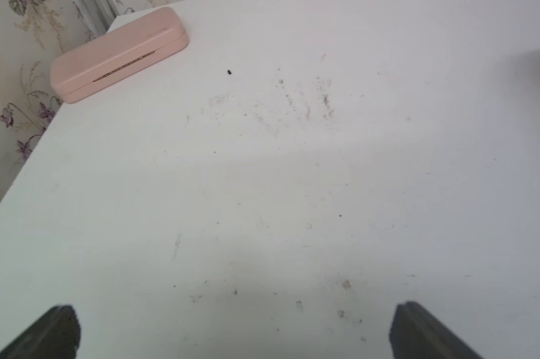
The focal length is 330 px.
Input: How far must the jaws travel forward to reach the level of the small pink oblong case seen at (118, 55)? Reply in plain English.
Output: For the fingertips to be even with the small pink oblong case seen at (118, 55), the arm must advance 31 cm.
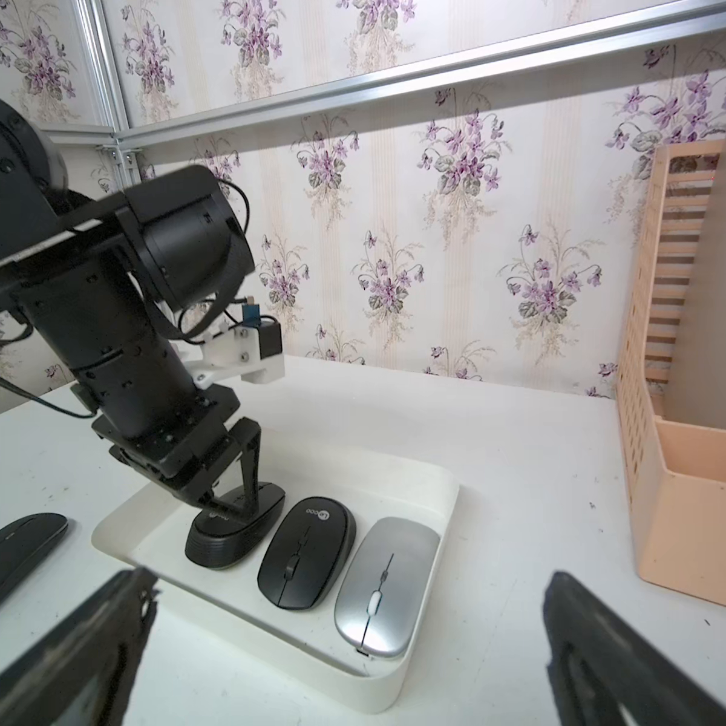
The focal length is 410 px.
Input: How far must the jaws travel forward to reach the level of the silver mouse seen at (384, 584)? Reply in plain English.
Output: For the fingertips to be even with the silver mouse seen at (384, 584), the arm must advance 13 cm.
